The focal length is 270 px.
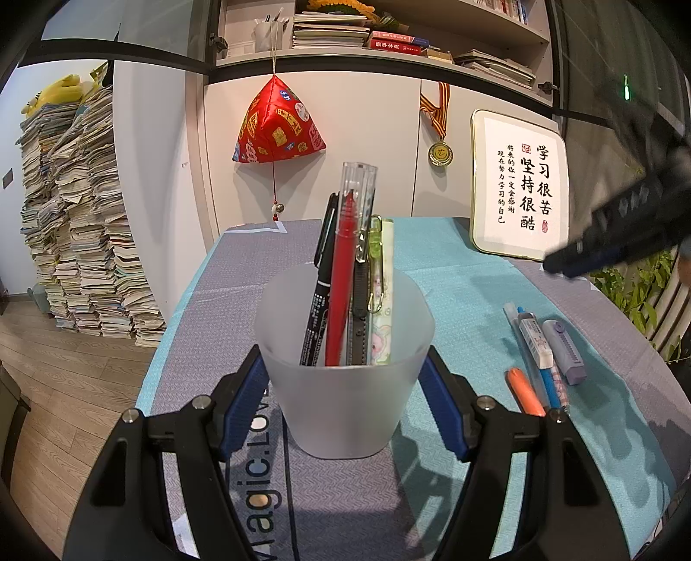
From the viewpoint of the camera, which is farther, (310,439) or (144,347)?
(144,347)

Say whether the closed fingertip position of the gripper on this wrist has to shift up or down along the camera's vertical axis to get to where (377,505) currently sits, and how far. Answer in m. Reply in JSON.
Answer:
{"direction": "down", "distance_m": 0.086}

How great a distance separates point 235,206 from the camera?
1.998 ft

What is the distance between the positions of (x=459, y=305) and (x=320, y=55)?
60.9cm

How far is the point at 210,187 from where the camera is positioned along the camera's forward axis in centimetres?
56.9

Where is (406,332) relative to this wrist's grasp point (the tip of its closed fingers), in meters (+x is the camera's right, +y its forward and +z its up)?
(0.030, -0.002, 0.009)

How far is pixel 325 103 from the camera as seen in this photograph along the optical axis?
1.639ft

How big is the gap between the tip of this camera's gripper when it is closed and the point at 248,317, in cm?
13.7

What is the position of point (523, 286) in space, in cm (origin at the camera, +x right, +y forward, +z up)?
(22.7, 28.7, -0.6)

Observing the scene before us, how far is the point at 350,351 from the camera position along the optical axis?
4.87 inches

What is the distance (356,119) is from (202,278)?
1.590 ft

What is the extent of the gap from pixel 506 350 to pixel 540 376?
0.140 ft

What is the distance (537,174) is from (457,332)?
1.058 feet

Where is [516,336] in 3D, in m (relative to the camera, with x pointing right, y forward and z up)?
(0.164, 0.215, -0.053)

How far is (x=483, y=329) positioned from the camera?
0.227 meters

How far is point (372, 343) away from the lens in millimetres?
123

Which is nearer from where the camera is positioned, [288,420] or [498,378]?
[288,420]

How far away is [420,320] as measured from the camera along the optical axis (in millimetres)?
117

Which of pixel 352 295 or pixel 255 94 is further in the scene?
pixel 255 94

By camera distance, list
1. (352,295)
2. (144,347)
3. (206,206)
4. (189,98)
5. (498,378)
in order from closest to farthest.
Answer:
(352,295), (498,378), (189,98), (206,206), (144,347)

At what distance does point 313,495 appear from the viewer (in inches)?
4.30

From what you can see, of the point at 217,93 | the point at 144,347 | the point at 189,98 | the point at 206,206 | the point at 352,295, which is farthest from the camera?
the point at 144,347

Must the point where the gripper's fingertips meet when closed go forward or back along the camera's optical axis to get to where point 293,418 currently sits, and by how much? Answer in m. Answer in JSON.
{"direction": "back", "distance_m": 0.023}

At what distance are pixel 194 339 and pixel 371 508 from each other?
0.192 metres

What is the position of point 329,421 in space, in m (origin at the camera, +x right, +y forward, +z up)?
(-0.007, 0.099, -0.058)

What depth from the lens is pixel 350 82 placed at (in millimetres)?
477

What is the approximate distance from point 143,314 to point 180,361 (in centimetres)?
83.9
